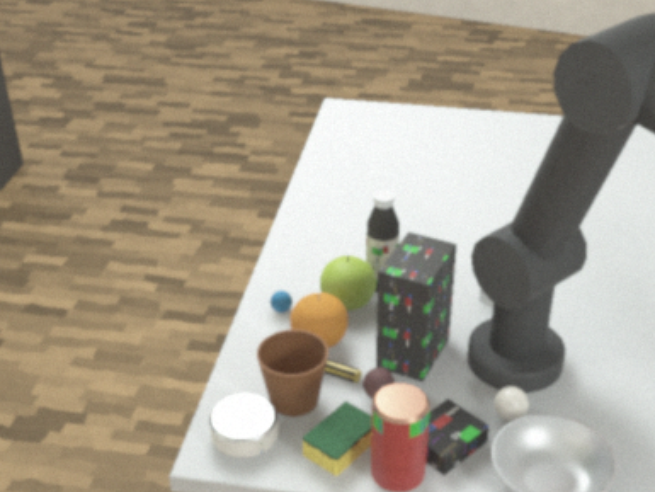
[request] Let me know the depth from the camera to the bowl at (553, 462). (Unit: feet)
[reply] 4.0 ft.
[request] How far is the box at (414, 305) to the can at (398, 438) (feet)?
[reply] 0.7 ft.
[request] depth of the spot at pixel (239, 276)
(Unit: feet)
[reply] 9.4 ft.
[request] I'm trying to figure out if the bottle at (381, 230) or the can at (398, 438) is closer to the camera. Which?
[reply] The can.
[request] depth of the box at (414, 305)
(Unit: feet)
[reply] 4.2 ft.
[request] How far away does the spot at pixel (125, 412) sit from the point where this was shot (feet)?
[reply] 7.9 ft.
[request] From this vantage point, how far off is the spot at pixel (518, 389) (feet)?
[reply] 4.2 ft.
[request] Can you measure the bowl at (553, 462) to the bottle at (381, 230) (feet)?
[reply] 1.4 ft.
